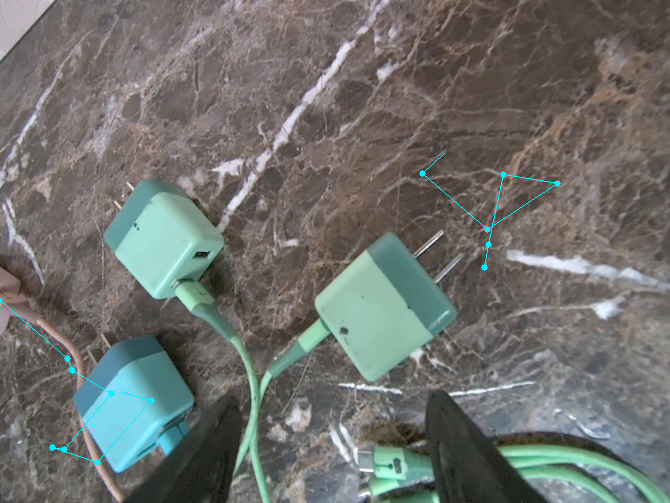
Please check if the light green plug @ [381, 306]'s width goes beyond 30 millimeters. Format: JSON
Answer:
{"result": true}
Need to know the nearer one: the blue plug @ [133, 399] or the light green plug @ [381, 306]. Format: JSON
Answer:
{"result": "light green plug"}
